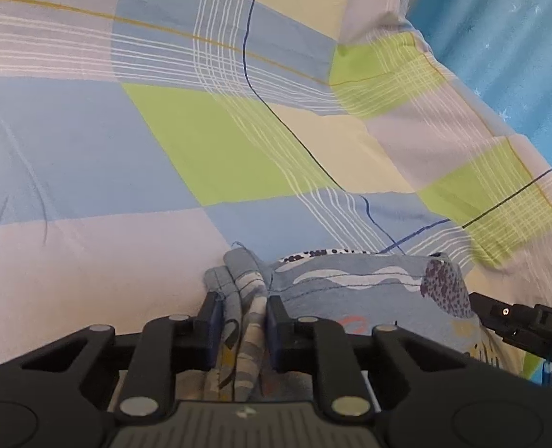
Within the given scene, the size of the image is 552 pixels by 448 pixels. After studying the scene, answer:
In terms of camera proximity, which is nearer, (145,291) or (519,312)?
(145,291)

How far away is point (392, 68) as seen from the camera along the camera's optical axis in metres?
0.52

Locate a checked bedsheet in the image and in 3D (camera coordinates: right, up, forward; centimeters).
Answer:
(68, 159), at (-11.9, 3.7, 18.3)

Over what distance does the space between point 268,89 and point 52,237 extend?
0.34m

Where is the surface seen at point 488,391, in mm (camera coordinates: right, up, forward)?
(45, -35, 61)

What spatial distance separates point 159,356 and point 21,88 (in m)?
0.23

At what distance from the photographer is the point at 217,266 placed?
0.19 m

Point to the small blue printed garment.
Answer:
(349, 294)

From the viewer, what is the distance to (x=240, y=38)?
0.39 m

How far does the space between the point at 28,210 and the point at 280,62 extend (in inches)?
15.36

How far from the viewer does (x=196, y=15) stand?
333 mm

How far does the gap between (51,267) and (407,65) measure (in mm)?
548

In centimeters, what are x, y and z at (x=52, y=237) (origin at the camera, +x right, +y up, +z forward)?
(-10.3, -0.7, 14.6)

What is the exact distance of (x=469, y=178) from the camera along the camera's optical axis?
1.497 ft

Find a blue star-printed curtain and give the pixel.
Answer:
(543, 52)

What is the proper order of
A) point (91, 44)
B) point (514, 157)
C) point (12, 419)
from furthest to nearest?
1. point (514, 157)
2. point (91, 44)
3. point (12, 419)

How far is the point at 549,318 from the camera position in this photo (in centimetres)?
24.9

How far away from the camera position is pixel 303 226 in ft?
0.86

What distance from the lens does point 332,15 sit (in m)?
0.47

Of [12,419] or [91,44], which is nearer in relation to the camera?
[12,419]
